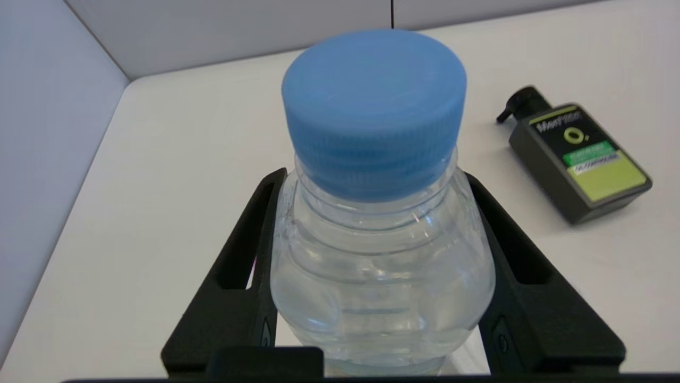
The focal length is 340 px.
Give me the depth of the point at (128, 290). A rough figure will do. Roughly 0.33 m.
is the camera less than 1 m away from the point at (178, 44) Yes.
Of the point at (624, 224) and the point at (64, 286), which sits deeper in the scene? The point at (64, 286).
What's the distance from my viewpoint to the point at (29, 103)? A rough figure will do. Roughly 0.36 m.
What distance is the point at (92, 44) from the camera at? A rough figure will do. Roughly 0.46 m.
